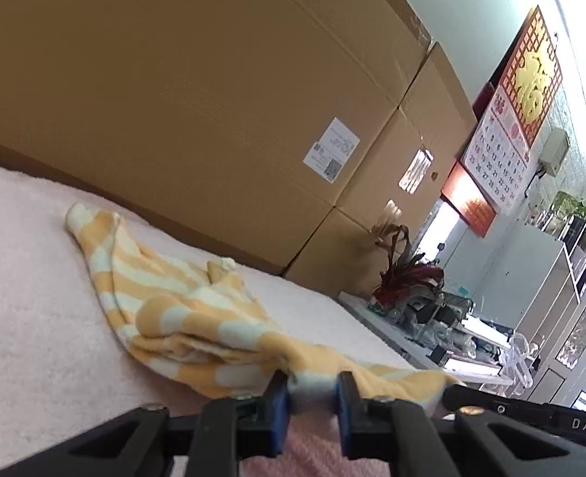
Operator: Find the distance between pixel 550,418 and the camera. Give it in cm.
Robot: Looks like 18.6 cm.
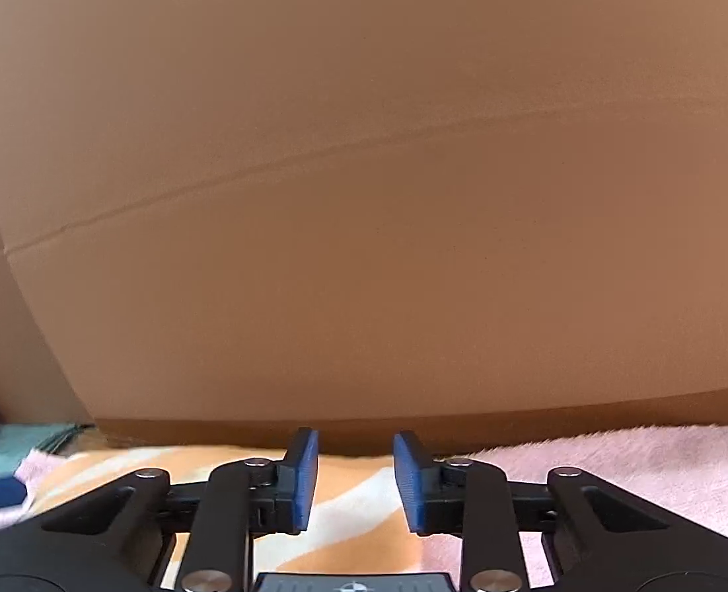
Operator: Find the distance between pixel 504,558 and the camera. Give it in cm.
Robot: Looks like 6.1 cm.
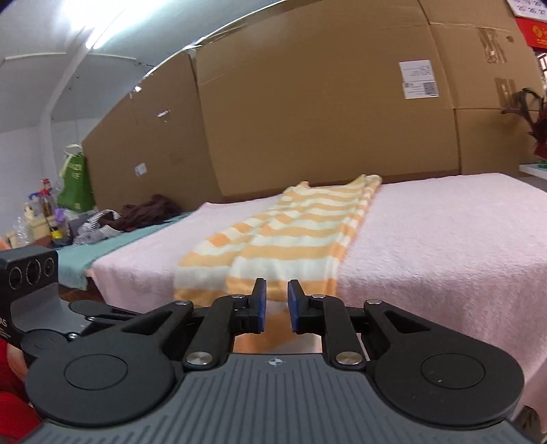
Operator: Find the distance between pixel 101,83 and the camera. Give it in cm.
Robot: Looks like 150.5 cm.
